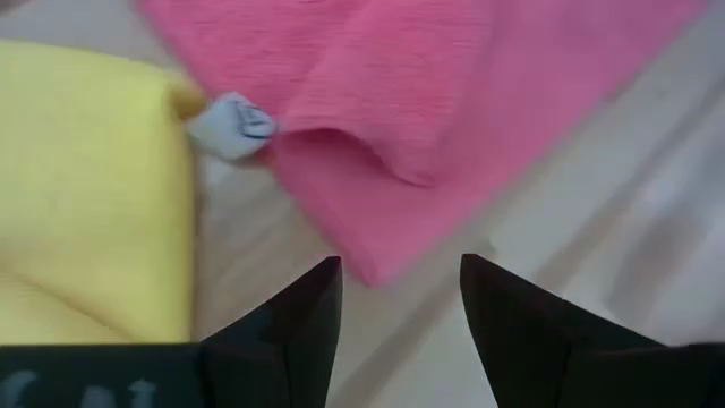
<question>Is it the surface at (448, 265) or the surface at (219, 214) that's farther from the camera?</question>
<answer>the surface at (448, 265)</answer>
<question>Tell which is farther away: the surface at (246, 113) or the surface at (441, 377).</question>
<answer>the surface at (441, 377)</answer>
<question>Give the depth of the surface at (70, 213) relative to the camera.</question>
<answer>108 millimetres</answer>
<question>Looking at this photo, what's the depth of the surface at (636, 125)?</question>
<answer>192 millimetres</answer>
